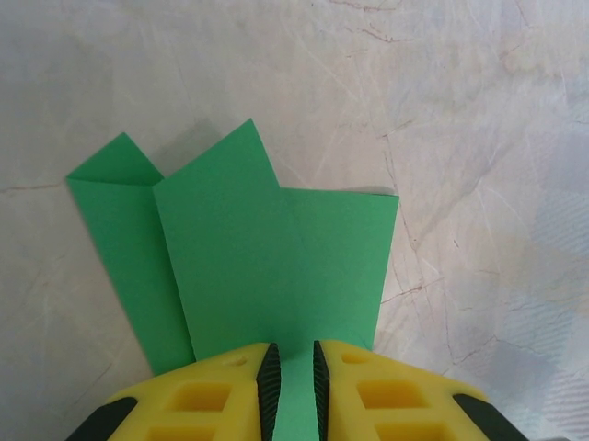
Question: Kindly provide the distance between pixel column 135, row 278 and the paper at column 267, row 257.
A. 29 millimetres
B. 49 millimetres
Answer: A. 29 millimetres

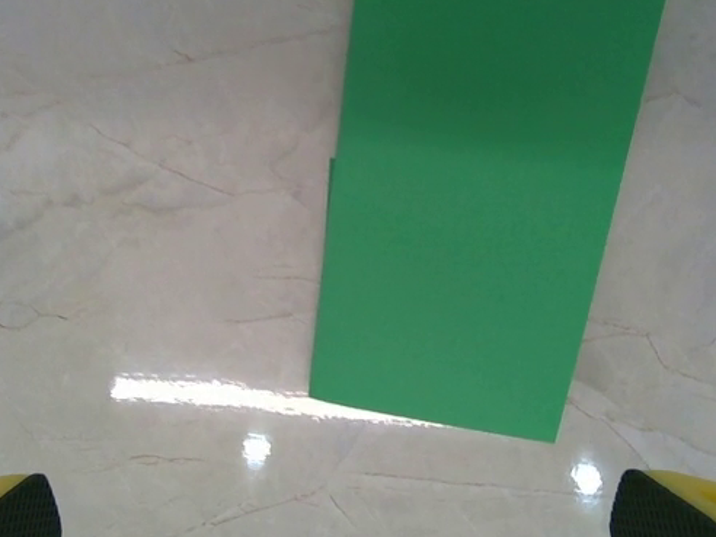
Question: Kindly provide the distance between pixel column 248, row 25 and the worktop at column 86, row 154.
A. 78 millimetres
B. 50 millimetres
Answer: A. 78 millimetres

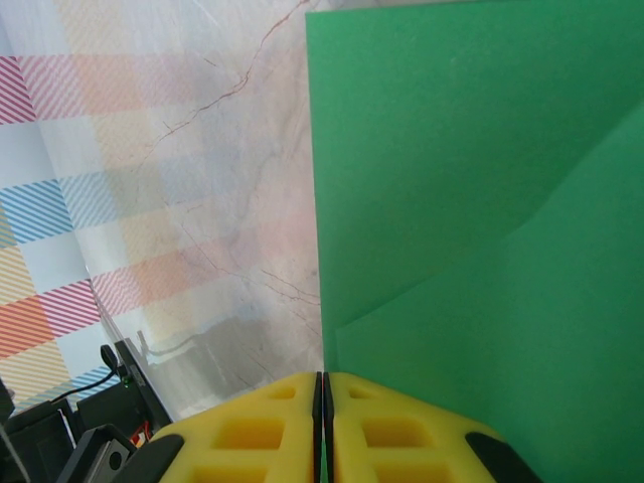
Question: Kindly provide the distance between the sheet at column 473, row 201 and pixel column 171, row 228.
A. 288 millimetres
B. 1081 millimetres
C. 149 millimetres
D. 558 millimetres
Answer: C. 149 millimetres

